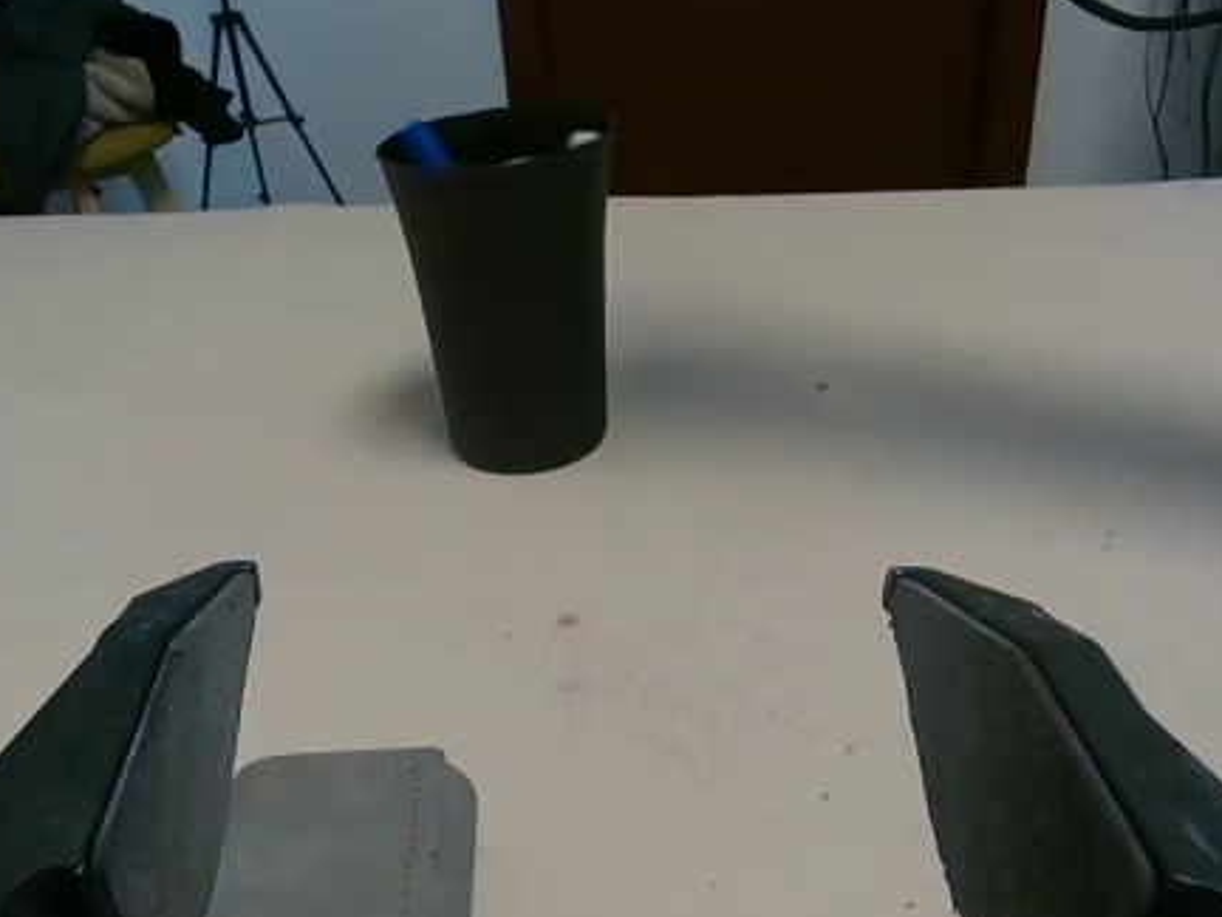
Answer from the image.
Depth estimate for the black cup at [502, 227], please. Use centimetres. I'd say 35.2 centimetres.
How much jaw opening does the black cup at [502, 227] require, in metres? Approximately 0.064 metres.
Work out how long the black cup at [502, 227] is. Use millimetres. I'd guess 133 millimetres.
